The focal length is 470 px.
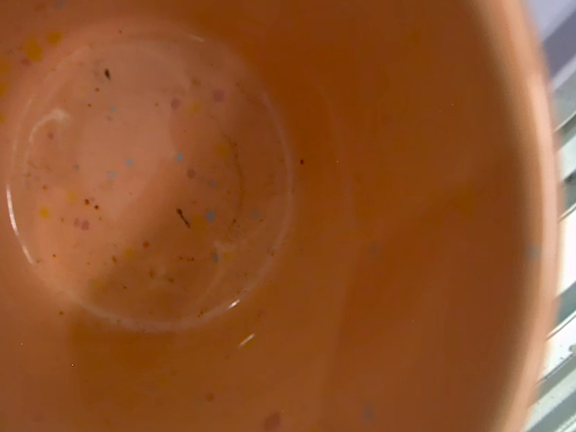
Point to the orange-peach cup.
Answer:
(105,273)

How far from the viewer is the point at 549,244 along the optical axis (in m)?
0.051

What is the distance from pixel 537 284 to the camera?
51 millimetres

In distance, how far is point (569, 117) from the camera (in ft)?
0.495

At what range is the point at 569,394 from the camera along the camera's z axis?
168 millimetres
